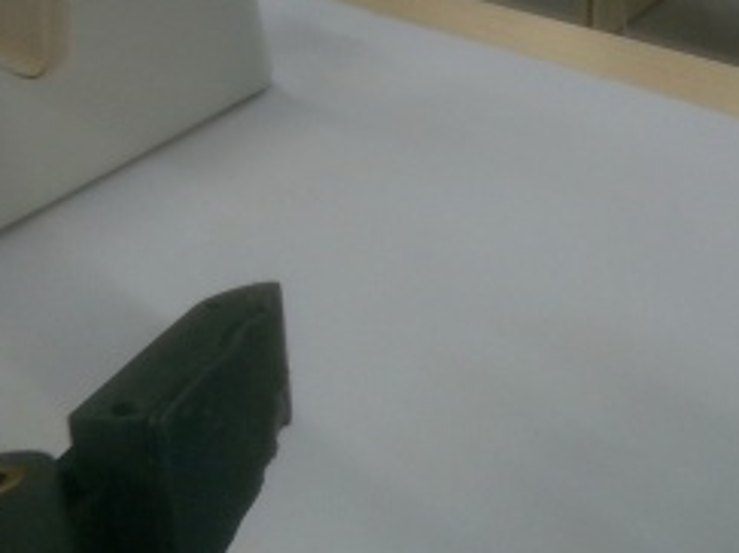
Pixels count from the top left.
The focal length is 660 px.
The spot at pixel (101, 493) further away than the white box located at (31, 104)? no
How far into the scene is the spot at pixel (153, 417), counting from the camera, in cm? Its depth is about 6.7 centimetres.
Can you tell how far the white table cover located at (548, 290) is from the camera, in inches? Estimated at 10.9 inches.
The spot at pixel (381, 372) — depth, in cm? About 26.3 centimetres.
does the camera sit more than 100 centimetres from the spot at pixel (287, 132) no
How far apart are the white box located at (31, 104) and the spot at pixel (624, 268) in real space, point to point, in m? About 0.294 metres.
